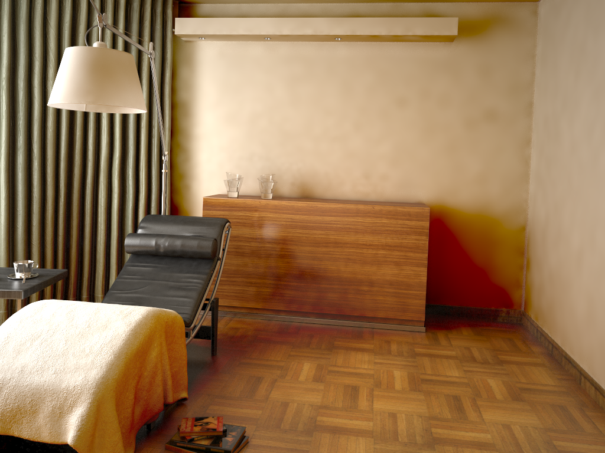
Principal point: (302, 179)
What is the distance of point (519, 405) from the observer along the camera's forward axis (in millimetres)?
2631

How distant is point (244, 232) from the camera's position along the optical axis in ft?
12.8

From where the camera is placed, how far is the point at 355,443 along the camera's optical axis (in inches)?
87.2

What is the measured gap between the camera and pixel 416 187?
414 centimetres

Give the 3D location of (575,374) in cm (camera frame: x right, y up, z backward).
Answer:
(156, -112, -298)

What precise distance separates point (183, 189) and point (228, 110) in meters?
0.77

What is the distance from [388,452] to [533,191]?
248cm

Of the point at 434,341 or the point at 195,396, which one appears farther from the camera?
the point at 434,341

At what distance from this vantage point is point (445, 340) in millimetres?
3589

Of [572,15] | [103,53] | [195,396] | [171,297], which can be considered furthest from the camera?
[572,15]

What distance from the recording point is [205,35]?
4.13 meters

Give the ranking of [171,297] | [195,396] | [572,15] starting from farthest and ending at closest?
[572,15] > [171,297] > [195,396]

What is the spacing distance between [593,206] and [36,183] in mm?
3513

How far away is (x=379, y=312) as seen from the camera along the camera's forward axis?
3772mm

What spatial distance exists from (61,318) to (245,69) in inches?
104

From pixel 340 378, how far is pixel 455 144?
2086 mm

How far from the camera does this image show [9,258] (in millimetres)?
3567

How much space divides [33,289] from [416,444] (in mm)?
1964

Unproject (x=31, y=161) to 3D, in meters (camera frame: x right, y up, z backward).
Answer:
(-1.88, 0.12, -3.61)

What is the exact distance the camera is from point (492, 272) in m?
4.08

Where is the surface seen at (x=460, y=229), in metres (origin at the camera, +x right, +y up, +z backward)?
(1.24, -0.39, -4.10)

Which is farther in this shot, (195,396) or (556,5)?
(556,5)

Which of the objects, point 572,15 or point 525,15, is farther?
point 525,15
